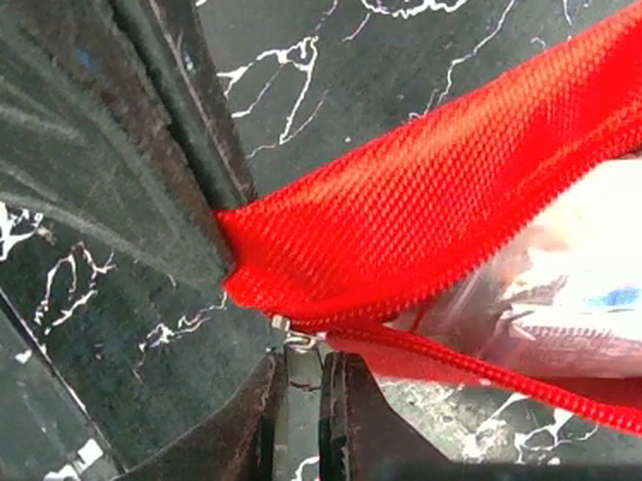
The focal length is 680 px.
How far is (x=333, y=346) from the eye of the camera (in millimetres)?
136

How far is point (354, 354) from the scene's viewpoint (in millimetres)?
138

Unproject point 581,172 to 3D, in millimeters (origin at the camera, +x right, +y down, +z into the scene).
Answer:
(42, -11, 107)

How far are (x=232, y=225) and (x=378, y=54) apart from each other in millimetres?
153

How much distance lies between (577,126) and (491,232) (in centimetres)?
2.1

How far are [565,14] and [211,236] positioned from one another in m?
0.168

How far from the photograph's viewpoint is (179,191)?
102 mm

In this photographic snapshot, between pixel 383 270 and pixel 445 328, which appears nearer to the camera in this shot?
pixel 383 270

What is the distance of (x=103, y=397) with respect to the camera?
0.287 m

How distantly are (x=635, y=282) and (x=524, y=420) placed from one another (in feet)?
0.373

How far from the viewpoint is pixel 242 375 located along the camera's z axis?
26.5 cm

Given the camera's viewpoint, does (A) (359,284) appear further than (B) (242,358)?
No

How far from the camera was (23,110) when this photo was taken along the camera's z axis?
0.094 m

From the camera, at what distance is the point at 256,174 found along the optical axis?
10.34 inches

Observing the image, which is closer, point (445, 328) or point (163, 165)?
point (163, 165)

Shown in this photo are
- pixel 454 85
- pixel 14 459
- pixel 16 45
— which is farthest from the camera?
pixel 14 459

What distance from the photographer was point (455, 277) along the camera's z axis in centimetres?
10.8

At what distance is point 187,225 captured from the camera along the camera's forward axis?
10.5cm

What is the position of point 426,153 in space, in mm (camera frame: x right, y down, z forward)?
(16, -13, 102)

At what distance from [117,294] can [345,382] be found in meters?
0.189

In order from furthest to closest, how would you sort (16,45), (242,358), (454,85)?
1. (242,358)
2. (454,85)
3. (16,45)

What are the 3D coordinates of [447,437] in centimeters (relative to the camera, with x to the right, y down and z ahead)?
(4.5, 7.1, 23.7)

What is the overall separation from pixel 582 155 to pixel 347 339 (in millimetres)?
55
